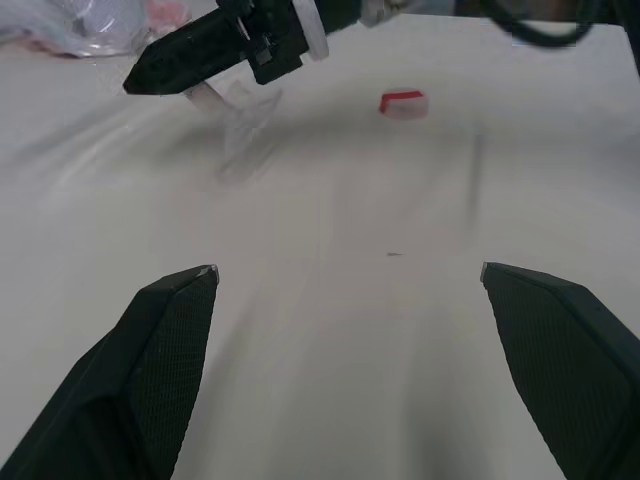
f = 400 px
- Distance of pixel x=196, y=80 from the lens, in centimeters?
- 24.9cm
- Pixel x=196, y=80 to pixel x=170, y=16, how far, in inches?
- 17.9in
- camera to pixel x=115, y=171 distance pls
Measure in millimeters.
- 289mm
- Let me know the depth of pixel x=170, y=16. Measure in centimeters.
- 60.4cm
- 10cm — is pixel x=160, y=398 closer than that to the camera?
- yes
